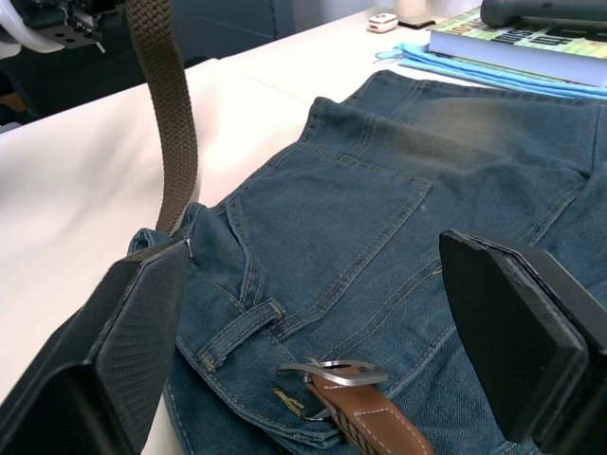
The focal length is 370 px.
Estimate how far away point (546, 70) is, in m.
0.442
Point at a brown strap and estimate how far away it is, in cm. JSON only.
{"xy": [372, 422], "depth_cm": 15.5}
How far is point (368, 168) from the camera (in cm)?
34.7
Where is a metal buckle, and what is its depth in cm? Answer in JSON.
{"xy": [374, 374], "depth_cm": 18.1}
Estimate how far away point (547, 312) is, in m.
0.061
